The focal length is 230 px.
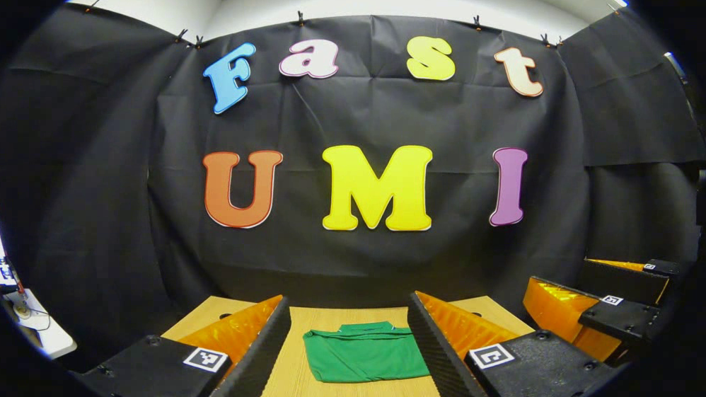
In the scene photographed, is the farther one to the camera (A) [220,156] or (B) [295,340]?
(A) [220,156]

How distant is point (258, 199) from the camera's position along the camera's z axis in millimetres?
704

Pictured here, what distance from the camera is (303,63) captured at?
2.273ft

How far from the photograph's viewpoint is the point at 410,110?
2.269 ft

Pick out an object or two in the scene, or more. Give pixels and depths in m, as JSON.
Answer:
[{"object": "green shirt", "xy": [364, 352], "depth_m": 0.465}]

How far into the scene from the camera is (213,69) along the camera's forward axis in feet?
2.257

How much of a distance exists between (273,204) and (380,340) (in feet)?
1.898

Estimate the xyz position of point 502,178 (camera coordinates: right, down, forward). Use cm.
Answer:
(50.1, -7.5, 63.8)

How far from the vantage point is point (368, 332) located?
553 millimetres

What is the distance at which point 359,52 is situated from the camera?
0.674 metres

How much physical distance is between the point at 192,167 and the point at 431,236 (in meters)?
0.909

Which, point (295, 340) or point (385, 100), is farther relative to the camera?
point (385, 100)

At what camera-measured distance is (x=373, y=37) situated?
650 mm

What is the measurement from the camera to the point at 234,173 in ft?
2.317

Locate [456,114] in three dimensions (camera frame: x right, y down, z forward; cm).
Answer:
(36.3, -33.6, 68.5)

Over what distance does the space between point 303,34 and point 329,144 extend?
0.577 m

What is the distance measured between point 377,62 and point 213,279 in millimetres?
1101
